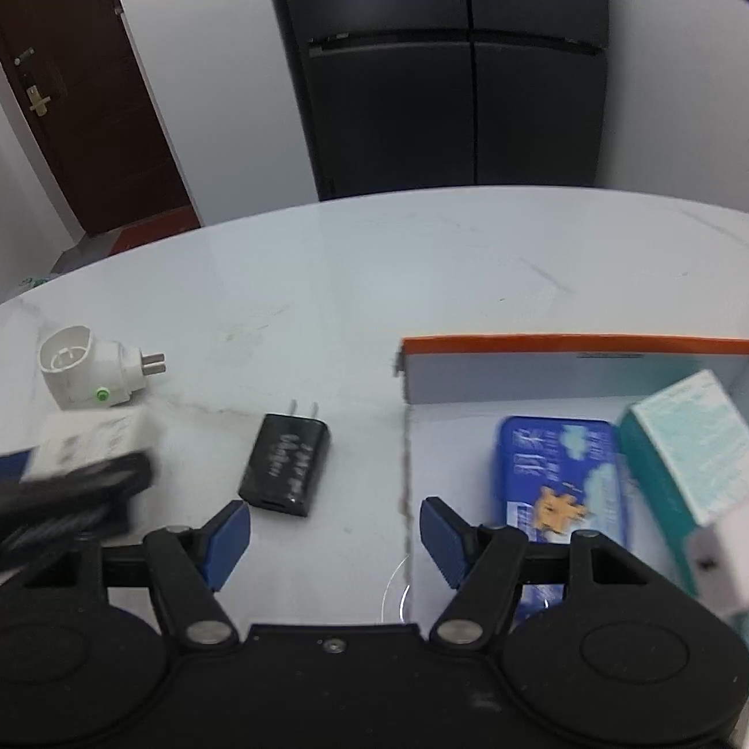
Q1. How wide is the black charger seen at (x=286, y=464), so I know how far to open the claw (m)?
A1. 0.036 meters

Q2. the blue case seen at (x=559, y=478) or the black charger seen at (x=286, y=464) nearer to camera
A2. The blue case

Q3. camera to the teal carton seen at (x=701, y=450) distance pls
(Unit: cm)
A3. 14.9 centimeters

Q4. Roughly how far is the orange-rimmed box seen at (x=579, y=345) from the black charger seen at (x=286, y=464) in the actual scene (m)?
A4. 0.153 meters

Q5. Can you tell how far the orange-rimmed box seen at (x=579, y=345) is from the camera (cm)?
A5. 18.3 centimeters

